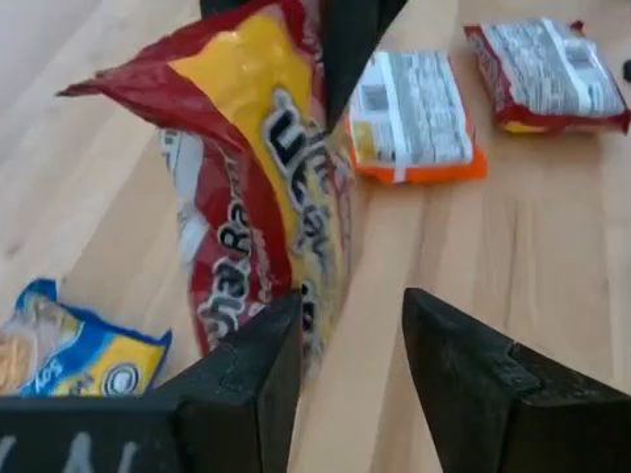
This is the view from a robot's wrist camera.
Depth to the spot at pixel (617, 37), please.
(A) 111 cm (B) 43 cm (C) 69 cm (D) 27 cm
(B) 43 cm
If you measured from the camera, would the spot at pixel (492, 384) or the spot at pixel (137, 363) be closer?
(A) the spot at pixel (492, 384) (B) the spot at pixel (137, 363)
(A) the spot at pixel (492, 384)
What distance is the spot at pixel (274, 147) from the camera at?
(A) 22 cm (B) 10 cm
(B) 10 cm
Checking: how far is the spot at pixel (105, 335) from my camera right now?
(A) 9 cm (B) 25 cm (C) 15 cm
(B) 25 cm
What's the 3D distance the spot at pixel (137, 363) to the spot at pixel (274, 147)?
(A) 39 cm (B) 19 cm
(B) 19 cm
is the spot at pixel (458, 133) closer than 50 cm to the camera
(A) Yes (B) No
(A) Yes
